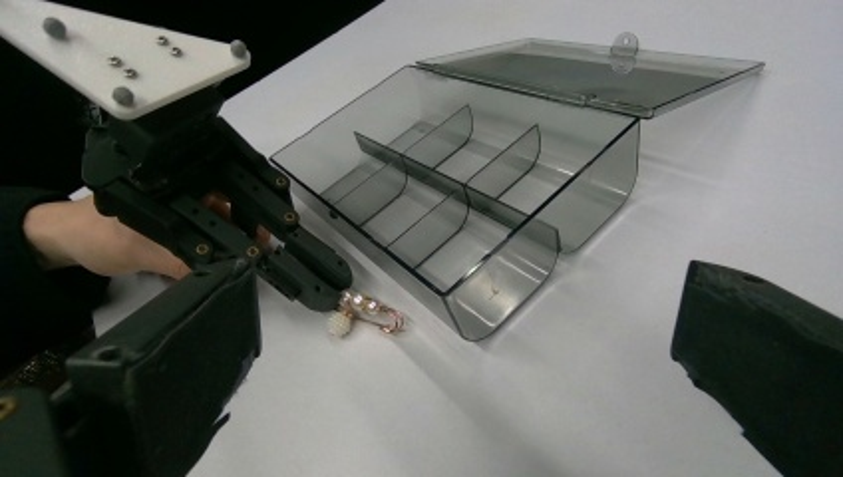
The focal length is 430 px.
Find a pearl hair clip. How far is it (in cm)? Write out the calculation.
Pixel: (358, 307)
Opposite edges: (331, 314), (402, 314)
Apparent size = 402 - 331 = 71 px
Actual size ≈ 3.8 cm
Distance from the camera = focal length * actual size / apparent size = 430 * 3.8 / 71 = 23.0 cm
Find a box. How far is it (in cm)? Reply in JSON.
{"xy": [521, 144], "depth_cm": 24.4}
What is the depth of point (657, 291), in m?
0.181
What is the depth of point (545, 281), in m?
0.202
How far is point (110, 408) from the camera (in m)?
0.053
